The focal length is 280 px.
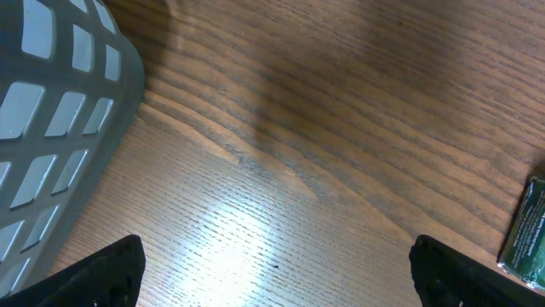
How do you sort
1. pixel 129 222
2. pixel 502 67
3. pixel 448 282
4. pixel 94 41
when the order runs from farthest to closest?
1. pixel 129 222
2. pixel 502 67
3. pixel 94 41
4. pixel 448 282

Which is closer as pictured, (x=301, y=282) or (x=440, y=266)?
(x=440, y=266)

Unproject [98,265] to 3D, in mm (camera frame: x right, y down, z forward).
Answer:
(-47, 29, 72)

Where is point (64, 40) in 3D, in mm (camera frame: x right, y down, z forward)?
(-85, -46, 111)

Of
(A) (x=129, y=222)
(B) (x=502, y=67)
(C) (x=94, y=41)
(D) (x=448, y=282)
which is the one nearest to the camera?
(D) (x=448, y=282)

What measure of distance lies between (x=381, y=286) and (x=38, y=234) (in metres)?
0.227

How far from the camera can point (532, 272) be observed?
0.166 meters

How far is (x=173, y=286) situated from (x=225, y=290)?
0.040 metres

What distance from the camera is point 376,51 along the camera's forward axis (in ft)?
0.601

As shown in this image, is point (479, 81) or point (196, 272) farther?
point (196, 272)

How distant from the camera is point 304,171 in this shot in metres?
0.192

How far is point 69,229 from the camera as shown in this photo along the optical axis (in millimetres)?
208

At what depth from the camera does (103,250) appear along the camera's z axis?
3.12 inches

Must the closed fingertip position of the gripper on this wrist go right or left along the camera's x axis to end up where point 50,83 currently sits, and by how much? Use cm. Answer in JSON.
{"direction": "left", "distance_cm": 8.8}

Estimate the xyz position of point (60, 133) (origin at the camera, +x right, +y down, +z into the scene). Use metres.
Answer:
(-0.102, -0.010, 0.130)

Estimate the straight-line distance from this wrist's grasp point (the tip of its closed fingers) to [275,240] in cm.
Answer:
10.5

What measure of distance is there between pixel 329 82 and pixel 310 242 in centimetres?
11.2

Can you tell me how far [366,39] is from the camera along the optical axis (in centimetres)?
18.4

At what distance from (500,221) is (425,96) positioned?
9.7cm

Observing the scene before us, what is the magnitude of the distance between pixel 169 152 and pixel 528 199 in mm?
243

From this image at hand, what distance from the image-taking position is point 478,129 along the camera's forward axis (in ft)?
0.590

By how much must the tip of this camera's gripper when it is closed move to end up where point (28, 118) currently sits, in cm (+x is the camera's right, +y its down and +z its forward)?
(-9.6, -4.8, 1.2)

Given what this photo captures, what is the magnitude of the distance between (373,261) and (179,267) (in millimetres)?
141

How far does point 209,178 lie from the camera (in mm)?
199

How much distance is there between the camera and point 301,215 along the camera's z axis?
0.194 m

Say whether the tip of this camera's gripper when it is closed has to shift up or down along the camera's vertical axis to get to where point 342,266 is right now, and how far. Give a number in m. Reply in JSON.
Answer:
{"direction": "down", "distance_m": 0.045}

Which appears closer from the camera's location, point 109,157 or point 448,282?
point 448,282
